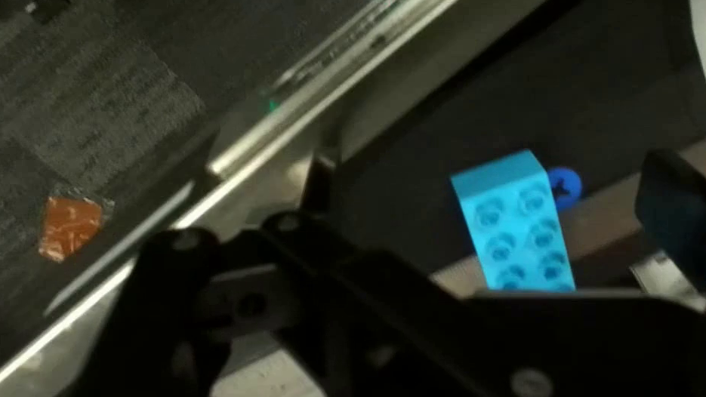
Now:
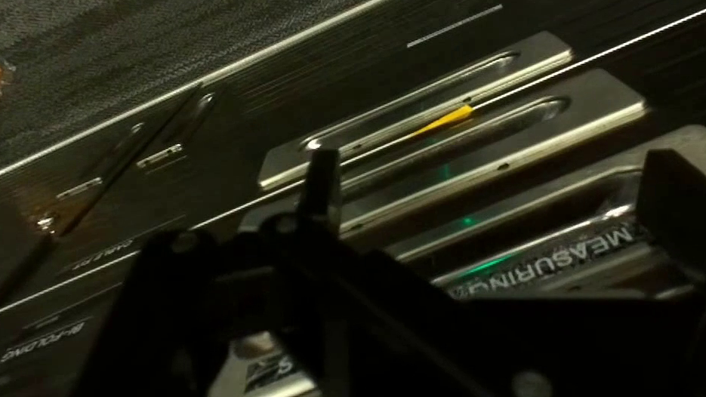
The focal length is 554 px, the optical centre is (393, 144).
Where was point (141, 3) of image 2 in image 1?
[211, 115]
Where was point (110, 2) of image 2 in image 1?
[184, 122]
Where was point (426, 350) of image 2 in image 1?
on the gripper
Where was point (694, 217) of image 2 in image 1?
on the gripper
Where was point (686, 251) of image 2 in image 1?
on the gripper
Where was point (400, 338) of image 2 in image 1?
on the gripper
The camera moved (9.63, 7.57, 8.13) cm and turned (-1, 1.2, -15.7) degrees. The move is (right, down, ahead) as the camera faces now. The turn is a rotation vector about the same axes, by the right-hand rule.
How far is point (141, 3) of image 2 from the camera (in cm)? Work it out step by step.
In image 1: (211, 115)
Lens distortion: small
With the camera's turn undone = (211, 115) rotated by (1, -1.2, 15.7) degrees = (214, 55)
Disparity in x = 214 − 141 = 73 px
Pixels from centre = 214 − 393 = -179 px
Depth = (focal length × move right − pixels from centre × move ahead) / disparity = (554 × 9.63 − (-179) × 8.13) / 73 = (5335.02 − (-1455.27)) / 73 = 6790.29 / 73 = 93.0 cm
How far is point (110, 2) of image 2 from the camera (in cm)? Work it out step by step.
In image 1: (184, 122)
Lens distortion: small
With the camera's turn undone = (184, 122) rotated by (1, -1.2, 15.7) degrees = (186, 54)
Disparity in x = 186 − 110 = 76 px
Pixels from centre = 186 − 393 = -207 px
Depth = (focal length × move right − pixels from centre × move ahead) / disparity = (554 × 9.63 − (-207) × 8.13) / 76 = (5335.02 − (-1682.91)) / 76 = 7017.93 / 76 = 92.3 cm
